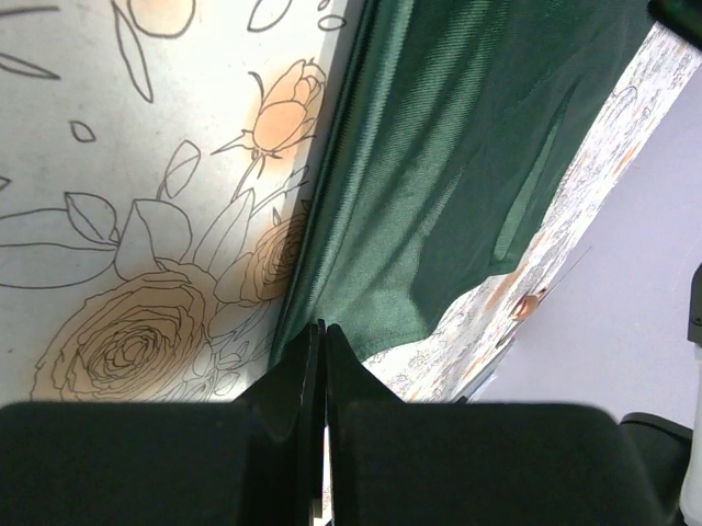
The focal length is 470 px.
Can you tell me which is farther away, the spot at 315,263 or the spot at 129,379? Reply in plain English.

The more distant is the spot at 315,263.

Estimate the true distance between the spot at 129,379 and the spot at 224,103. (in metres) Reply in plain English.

Straight line: 0.061 metres.

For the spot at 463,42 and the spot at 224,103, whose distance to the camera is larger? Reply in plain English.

The spot at 463,42 is deeper.

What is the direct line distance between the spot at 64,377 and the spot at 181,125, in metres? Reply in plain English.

About 0.051 metres apart.

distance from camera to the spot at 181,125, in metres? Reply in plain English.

It's about 0.072 metres away.

